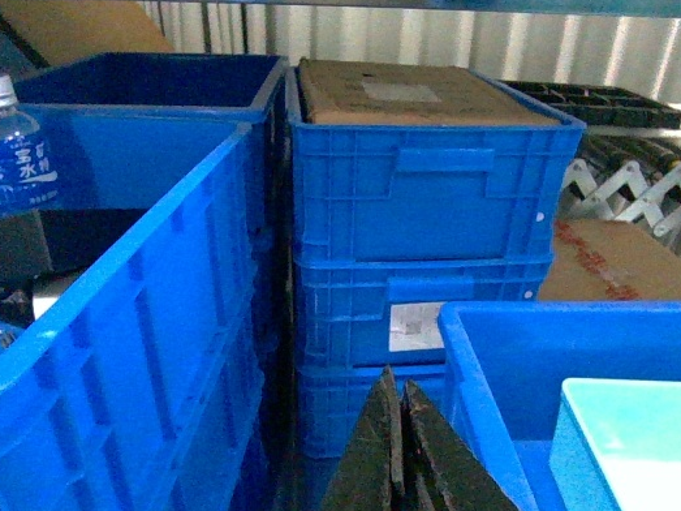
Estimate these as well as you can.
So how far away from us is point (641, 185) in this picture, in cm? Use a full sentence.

The camera is separated from point (641, 185) by 108.9 centimeters.

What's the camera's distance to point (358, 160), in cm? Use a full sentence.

From the lens, point (358, 160) is about 56.1 centimeters away.

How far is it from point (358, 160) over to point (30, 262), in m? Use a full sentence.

Point (30, 262) lies at a distance from point (358, 160) of about 0.317 meters.

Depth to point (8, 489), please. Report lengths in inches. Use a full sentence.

Relative to the camera, point (8, 489) sits at a depth of 7.8 inches.

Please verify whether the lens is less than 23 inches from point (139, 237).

yes

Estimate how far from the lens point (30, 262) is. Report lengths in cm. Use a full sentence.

The z-distance from the camera to point (30, 262) is 38.5 centimeters.

